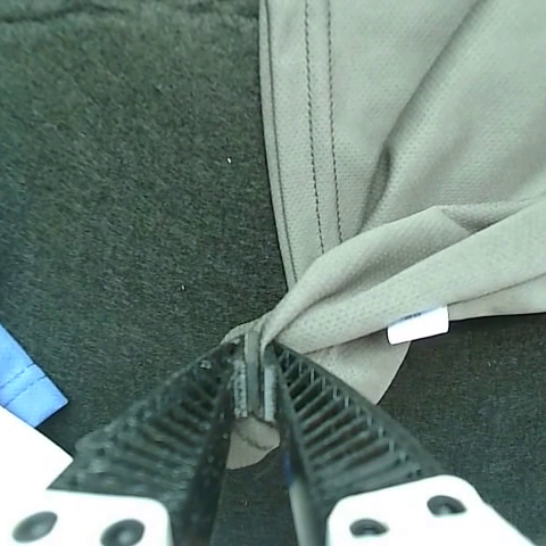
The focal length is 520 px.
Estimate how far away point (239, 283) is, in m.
0.18
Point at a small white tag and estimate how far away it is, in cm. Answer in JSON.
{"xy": [419, 328], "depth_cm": 15.0}
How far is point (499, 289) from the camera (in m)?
0.15
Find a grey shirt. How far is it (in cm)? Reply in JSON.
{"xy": [464, 171], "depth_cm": 15.3}
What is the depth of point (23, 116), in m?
0.16
